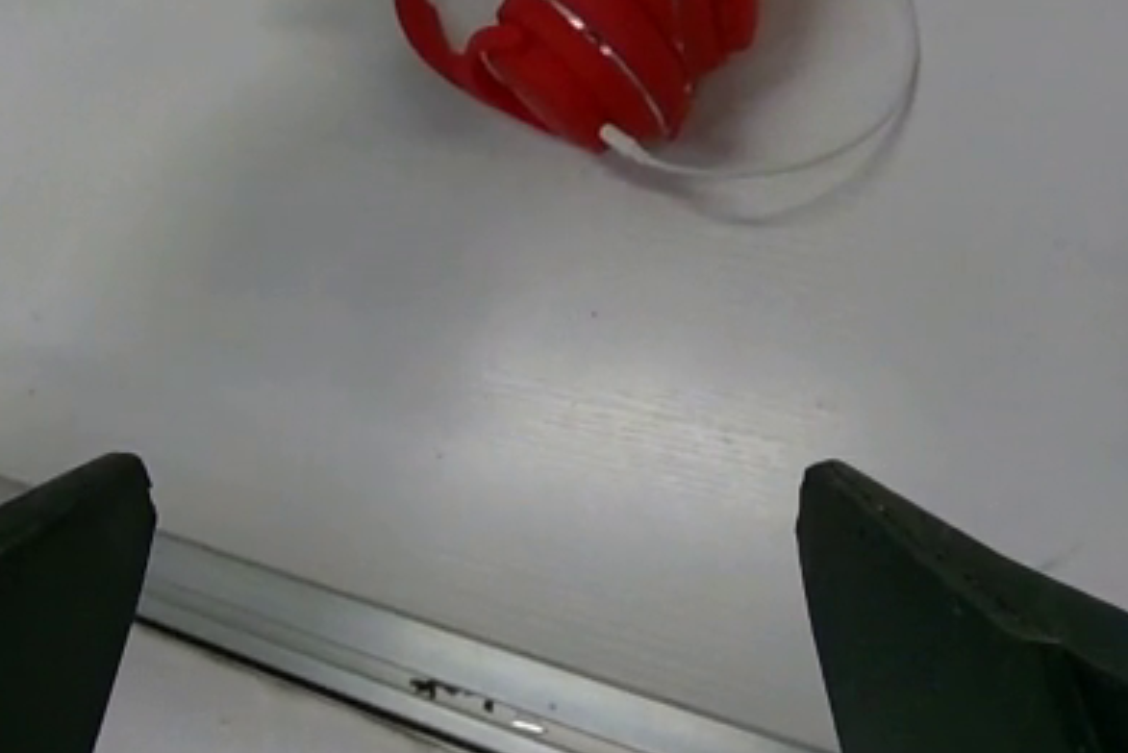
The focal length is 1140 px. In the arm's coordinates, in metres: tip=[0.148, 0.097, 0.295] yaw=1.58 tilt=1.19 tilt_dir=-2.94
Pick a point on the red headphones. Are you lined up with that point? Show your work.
Red headphones: pixel (592, 56)
Spot straight below the gripper: (845, 590)
Error right in the image ≈ -0.063 m
Error up in the image ≈ 0.185 m
Image right, in the arm's axes = (cos(yaw), sin(yaw)) = (cos(1.58), sin(1.58)) = (-0.009, 1.000)
Image up, in the arm's axes = (-sin(yaw), cos(yaw)) = (-1.000, -0.009)
Move = error right × image right + error up × image up = -0.063 × (-0.009, 1.000) + 0.185 × (-1.000, -0.009) = (-0.184, -0.065) m
Goal = tip + move = (0.148, 0.097) + (-0.184, -0.065) = (-0.036, 0.032) m
Distance to move = √((-0.184)² + (-0.065)²) = 0.195 m
Lined up (within 0.02 m)? 0.195 ≥ 0.02, so no
